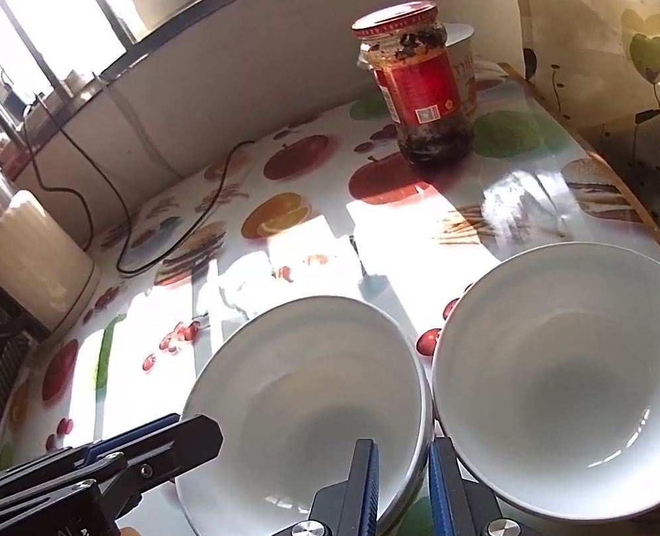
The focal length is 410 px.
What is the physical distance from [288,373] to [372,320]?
2.01 inches

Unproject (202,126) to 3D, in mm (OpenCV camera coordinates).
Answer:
(-191, -212, 560)

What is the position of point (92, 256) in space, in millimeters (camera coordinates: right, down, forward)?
(-396, -38, 602)

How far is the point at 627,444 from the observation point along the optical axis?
4.64 inches

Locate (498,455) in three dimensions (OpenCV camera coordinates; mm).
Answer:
(61, 68, 130)

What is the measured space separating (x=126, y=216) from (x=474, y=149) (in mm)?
515

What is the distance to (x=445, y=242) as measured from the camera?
0.267 m

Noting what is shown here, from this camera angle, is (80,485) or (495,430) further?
(495,430)

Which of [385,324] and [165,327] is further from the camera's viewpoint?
[165,327]

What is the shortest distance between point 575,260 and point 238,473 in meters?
0.170

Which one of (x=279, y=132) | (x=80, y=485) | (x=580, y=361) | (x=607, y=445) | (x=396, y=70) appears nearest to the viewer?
(x=80, y=485)

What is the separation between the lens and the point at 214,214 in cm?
46.2

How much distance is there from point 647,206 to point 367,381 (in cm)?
38.5

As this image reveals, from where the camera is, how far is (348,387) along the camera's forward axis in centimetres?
17.0

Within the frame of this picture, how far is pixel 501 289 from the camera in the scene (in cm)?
15.5

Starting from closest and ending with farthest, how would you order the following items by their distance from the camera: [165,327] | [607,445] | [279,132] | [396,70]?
[607,445] < [396,70] < [165,327] < [279,132]

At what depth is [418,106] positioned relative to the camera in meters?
0.297

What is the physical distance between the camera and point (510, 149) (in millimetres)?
312

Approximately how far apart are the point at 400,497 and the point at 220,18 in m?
0.560

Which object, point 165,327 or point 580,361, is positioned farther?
point 165,327

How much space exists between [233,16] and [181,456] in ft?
1.702

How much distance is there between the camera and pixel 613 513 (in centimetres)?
7.9

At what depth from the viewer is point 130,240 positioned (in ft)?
1.810
